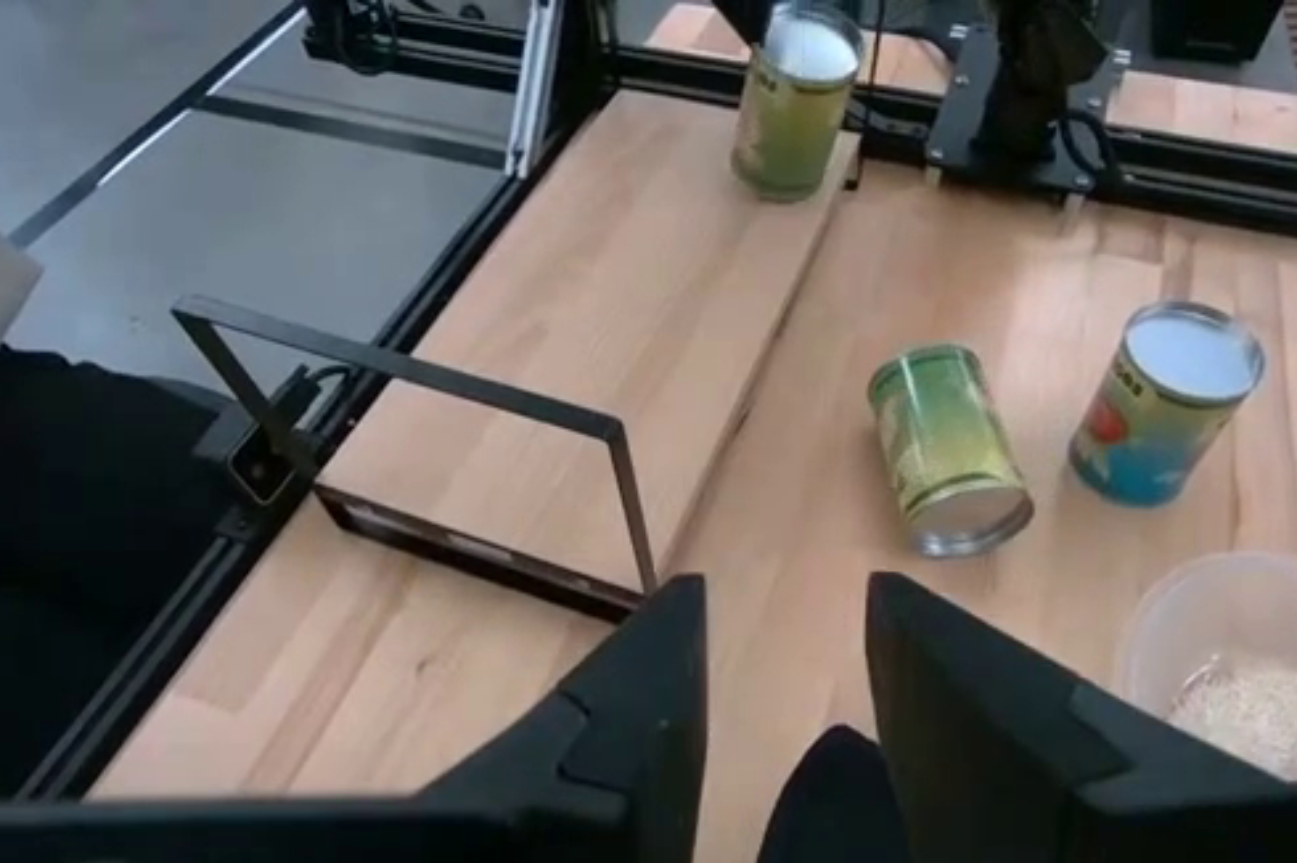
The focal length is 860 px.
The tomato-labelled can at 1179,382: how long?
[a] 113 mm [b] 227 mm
a
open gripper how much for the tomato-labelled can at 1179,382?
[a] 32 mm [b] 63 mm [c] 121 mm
b
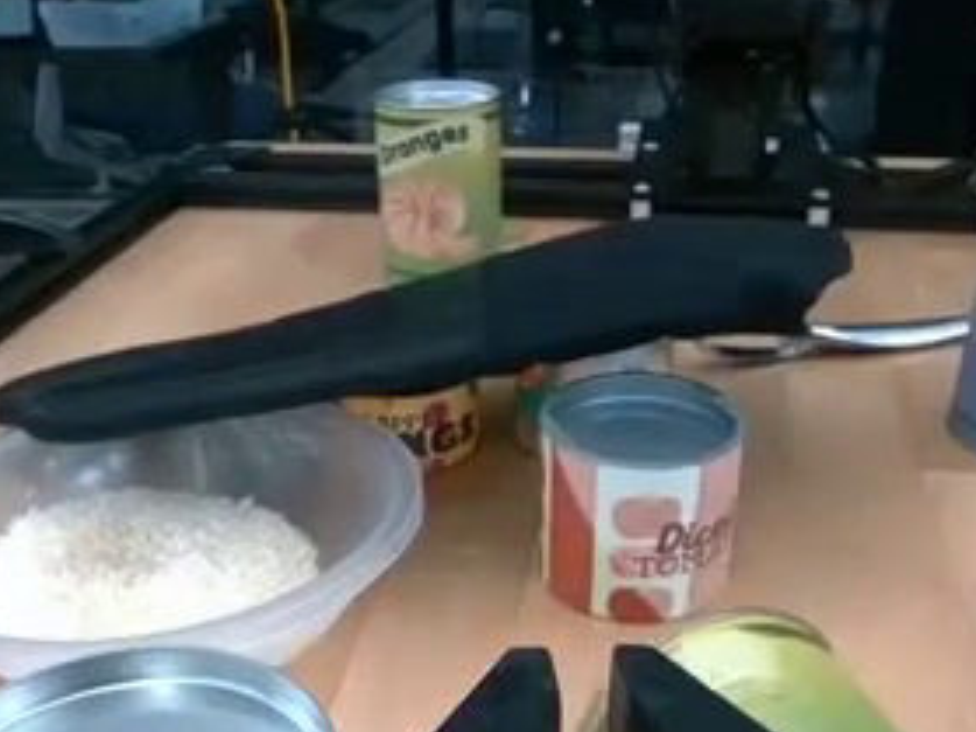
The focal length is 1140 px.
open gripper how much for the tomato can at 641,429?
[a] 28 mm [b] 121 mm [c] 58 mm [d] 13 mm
c
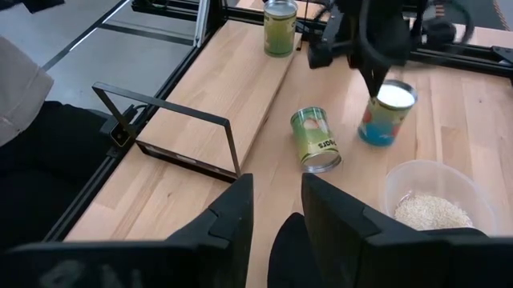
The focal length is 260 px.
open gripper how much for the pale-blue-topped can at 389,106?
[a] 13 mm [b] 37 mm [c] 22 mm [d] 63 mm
d
